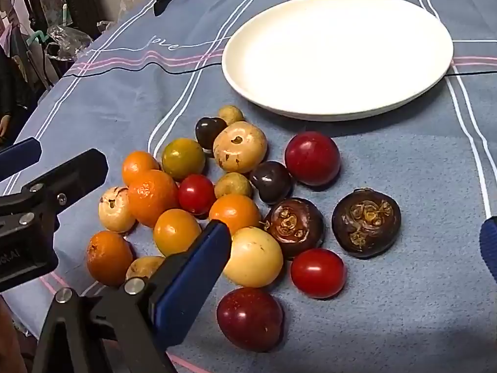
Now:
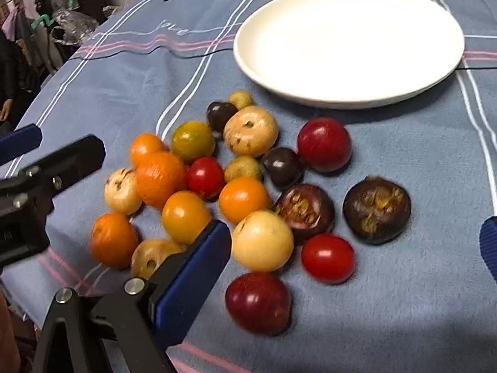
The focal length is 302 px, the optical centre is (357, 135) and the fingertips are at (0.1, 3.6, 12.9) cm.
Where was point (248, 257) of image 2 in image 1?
[238, 273]
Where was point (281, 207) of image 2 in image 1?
[270, 223]
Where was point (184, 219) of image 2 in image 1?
[175, 236]
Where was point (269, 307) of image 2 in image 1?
[260, 322]
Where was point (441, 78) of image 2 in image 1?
[431, 85]
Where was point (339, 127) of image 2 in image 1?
[326, 140]
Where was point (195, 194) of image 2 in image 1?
[185, 211]
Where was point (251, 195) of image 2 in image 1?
[241, 212]
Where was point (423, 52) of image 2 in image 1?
[411, 60]
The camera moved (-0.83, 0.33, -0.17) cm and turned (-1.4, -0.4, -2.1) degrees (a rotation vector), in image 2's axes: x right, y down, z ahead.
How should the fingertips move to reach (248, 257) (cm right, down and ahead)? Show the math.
Same point in image 1: (238, 273)
Lens distortion: too large to triangulate
Depth ≈ 15.6 cm
Right of the camera ≈ -6.3 cm
Down from the camera ≈ 7.0 cm
Offset = (right, down, depth) - fingertips = (-6.3, 7.0, 15.6) - (0.1, 3.6, 12.9) = (-6.4, 3.4, 2.7) cm
Between the fingers? no
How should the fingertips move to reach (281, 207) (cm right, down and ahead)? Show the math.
Same point in image 1: (270, 223)
Lens distortion: too large to triangulate
Depth ≈ 19.1 cm
Right of the camera ≈ -5.0 cm
Down from the camera ≈ 4.8 cm
Offset = (right, down, depth) - fingertips = (-5.0, 4.8, 19.1) - (0.1, 3.6, 12.9) = (-5.1, 1.2, 6.2) cm
Between the fingers? no
